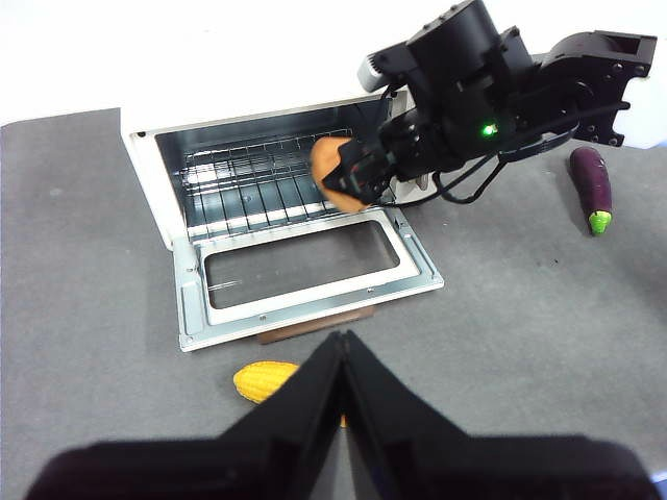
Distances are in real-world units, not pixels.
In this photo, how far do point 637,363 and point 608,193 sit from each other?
24.4cm

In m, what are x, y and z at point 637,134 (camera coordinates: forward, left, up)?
(0.341, -0.212, 0.083)

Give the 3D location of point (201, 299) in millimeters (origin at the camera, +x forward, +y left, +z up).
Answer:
(506, 149, -52)

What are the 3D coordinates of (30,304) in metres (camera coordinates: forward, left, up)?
(0.561, 0.367, -0.064)

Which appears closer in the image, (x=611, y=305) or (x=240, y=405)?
(x=240, y=405)

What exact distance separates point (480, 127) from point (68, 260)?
524 mm

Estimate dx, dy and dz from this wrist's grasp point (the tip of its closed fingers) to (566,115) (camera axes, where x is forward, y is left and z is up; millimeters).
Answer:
(229, -165, 130)

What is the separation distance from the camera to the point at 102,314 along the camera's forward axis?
1.814 ft

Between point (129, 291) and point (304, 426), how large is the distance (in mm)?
554

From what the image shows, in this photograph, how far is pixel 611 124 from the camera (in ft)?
1.124

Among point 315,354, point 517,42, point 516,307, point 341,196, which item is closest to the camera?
point 315,354

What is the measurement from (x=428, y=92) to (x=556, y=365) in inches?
12.66

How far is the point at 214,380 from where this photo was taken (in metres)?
0.498

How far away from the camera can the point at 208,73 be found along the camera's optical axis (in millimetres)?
512

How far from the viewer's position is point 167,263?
60.4 cm

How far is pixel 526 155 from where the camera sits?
0.395 m

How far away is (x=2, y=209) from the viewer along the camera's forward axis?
668 mm

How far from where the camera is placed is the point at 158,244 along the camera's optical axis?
2.054ft

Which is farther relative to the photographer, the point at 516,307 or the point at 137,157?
the point at 516,307

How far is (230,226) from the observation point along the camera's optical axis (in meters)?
0.591

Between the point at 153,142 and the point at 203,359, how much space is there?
23.3 cm

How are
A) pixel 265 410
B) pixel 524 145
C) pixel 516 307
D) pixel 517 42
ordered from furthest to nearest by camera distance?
pixel 516 307
pixel 524 145
pixel 517 42
pixel 265 410

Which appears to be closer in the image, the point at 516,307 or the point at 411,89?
the point at 411,89

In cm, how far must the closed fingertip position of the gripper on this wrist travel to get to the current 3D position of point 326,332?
41.9

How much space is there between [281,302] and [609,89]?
0.351 m

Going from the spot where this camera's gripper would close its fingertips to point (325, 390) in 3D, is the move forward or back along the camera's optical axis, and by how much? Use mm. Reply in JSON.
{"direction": "back", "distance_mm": 29}

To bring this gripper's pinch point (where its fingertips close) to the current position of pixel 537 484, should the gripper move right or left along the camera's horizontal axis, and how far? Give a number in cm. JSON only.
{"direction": "right", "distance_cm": 2.0}
